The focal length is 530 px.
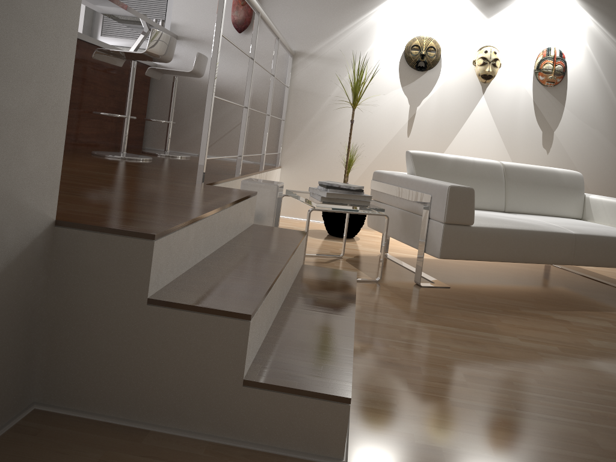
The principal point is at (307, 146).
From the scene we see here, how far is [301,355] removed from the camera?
1.39m

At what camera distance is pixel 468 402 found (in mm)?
1572

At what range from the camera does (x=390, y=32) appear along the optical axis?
4.64m

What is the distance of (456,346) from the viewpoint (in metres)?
2.02

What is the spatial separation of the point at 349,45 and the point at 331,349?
356cm

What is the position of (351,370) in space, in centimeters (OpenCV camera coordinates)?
(11, 57, 134)

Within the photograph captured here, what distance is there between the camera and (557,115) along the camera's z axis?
4.49 metres

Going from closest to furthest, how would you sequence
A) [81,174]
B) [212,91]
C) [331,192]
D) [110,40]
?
[81,174] < [212,91] < [331,192] < [110,40]

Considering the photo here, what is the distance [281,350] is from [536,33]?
13.2 feet

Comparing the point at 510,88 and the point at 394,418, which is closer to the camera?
the point at 394,418

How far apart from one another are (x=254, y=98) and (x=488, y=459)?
150 inches

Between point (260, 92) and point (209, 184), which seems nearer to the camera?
point (209, 184)

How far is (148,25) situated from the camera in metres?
4.29

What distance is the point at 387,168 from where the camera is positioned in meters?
4.64

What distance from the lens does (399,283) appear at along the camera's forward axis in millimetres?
2894

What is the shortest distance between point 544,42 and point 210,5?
9.68ft

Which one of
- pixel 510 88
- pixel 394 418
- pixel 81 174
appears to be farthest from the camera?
pixel 510 88

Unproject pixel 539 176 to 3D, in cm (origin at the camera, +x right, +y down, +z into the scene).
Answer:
(164, 21, 373)

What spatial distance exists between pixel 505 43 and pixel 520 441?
3748 millimetres

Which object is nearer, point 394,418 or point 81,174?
point 394,418

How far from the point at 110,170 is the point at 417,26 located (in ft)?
10.0

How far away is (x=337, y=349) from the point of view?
146 centimetres

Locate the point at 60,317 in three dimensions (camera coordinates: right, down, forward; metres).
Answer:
(-0.59, 0.41, 1.26)
